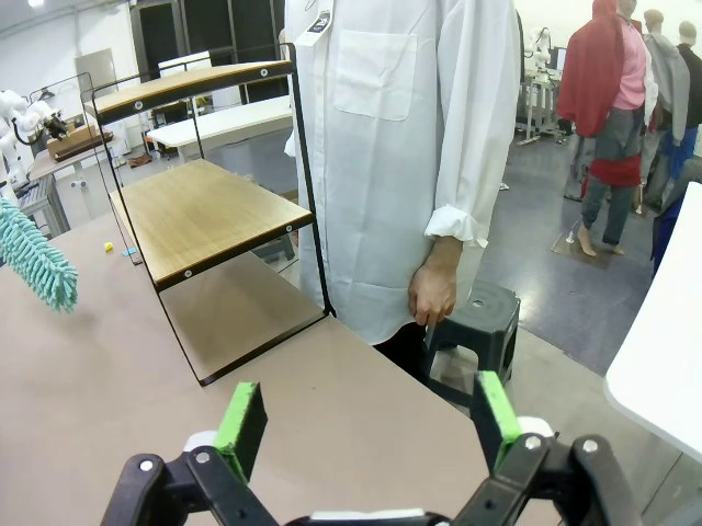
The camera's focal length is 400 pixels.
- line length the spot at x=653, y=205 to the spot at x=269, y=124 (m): 3.0
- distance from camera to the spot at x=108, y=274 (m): 0.7
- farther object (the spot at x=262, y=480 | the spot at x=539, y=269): spot at x=539, y=269
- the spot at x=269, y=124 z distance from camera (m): 1.9
